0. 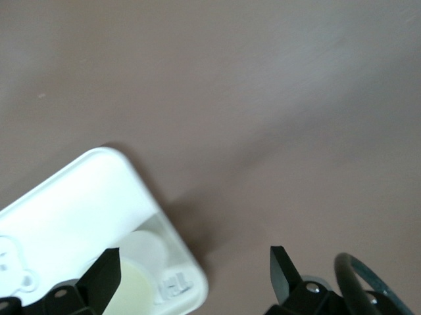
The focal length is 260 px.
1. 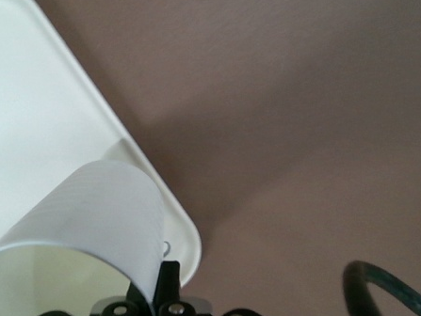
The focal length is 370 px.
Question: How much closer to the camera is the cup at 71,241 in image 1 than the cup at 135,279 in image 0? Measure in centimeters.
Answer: 9.3 centimetres

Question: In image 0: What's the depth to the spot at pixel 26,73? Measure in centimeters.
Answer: 28.8 centimetres

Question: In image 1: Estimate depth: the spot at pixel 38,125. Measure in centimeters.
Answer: 21.2 centimetres

